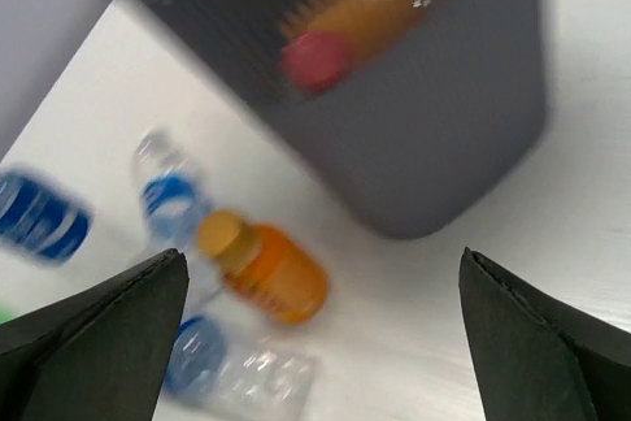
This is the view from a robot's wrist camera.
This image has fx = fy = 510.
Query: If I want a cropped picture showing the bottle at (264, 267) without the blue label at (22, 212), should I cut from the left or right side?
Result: Left.
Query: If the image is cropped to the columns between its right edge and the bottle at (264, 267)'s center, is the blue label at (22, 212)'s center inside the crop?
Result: No.
